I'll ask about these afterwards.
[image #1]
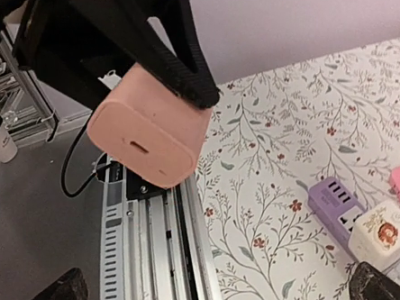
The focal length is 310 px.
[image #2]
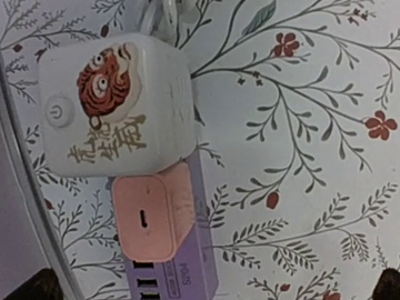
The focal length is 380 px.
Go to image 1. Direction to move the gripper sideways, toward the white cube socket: right.
